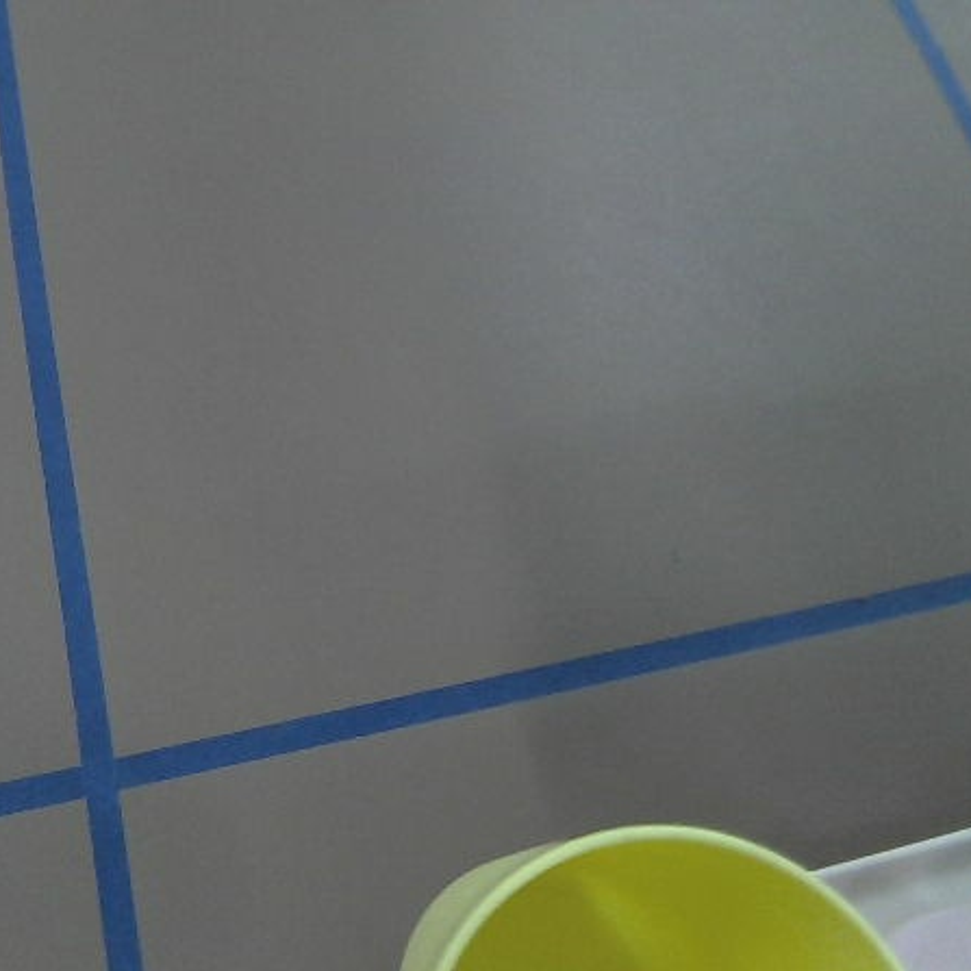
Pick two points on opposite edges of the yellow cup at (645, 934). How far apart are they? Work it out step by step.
Actual size ≈ 8.5 cm
Edges: (413, 934), (876, 934)
Size in pixels = 876 - 413 = 463 px
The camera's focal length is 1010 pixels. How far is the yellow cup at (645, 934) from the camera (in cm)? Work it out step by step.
Depth = focal length * actual size / size in pixels = 1010 * 8.5 / 463 = 18.5 cm
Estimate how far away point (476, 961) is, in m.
0.213
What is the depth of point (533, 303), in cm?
38.7
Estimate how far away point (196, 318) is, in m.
0.373
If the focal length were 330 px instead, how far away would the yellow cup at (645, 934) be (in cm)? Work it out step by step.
Depth = focal length * actual size / size in pixels = 330 * 8.5 / 463 = 6.1 cm
